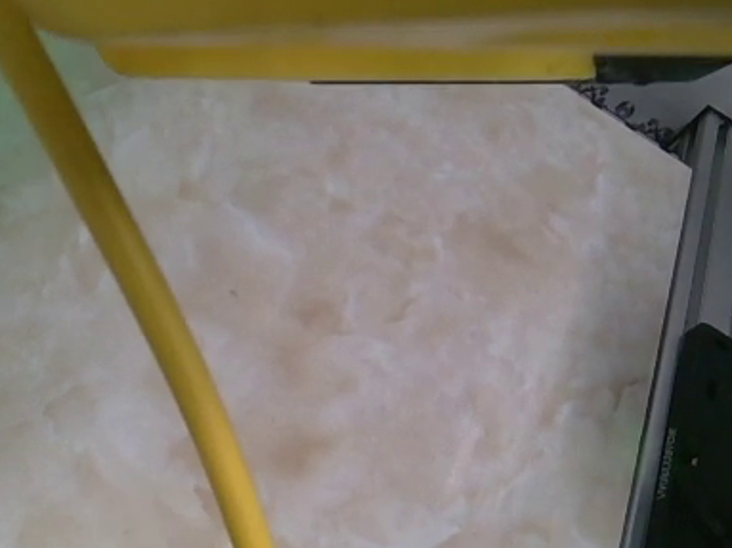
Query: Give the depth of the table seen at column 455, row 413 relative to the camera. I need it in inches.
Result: about 13.6 inches
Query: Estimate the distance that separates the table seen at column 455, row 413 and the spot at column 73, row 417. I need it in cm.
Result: about 16.8 centimetres
